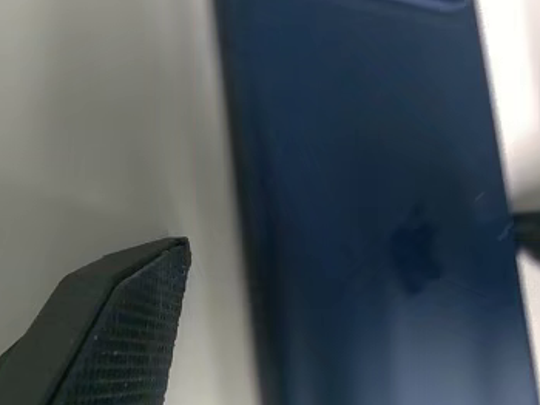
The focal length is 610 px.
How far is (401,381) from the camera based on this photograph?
11.3 cm

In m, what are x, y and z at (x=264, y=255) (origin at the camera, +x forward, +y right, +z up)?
(0.106, -0.001, -0.009)

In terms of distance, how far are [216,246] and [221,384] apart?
0.081 ft

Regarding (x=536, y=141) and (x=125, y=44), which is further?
(x=536, y=141)

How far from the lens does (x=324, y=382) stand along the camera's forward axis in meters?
0.103

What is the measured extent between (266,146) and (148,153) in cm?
2.1

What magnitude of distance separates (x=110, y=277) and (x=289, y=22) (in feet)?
0.200

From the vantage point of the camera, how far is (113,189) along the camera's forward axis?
0.347 ft

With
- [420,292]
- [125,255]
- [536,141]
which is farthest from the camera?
[536,141]

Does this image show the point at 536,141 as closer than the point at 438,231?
No

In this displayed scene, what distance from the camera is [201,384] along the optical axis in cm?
10.8

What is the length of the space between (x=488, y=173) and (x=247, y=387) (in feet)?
0.250

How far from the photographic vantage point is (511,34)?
0.184 m

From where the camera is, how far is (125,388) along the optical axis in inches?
2.97

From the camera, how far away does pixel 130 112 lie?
4.32 inches

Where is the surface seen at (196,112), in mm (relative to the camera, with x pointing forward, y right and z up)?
(117, -14, 17)

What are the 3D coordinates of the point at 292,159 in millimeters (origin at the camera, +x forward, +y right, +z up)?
(108, 4, 8)

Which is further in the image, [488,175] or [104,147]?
[488,175]

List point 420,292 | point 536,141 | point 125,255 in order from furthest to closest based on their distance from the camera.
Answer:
point 536,141
point 420,292
point 125,255

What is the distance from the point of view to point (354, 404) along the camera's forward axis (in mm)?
106

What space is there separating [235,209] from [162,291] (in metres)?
0.031

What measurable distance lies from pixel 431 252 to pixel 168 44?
0.220 ft

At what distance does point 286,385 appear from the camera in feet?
0.333
